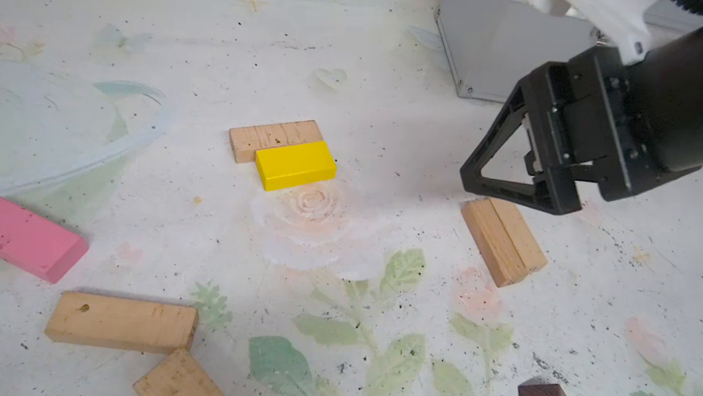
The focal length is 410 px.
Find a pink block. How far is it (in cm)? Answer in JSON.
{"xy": [7, 230], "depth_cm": 25.4}
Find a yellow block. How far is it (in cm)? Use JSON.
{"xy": [296, 163], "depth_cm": 34.1}
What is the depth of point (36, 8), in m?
0.378
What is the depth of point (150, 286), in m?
0.272
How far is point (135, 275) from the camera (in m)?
0.274
